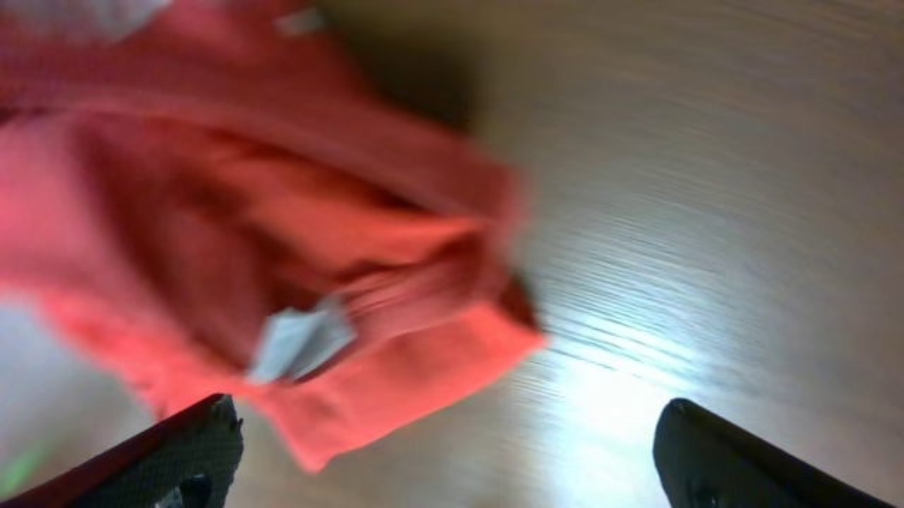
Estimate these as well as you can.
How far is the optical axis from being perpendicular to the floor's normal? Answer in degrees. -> 61 deg
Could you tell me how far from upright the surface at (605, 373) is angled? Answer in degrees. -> 90 deg
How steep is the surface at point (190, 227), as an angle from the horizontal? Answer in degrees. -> 17 deg
